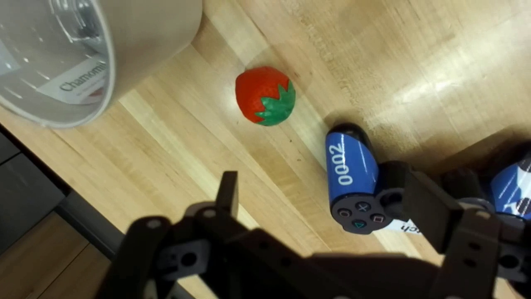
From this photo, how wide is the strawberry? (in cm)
4.3

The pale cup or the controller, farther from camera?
controller

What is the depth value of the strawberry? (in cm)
21.3

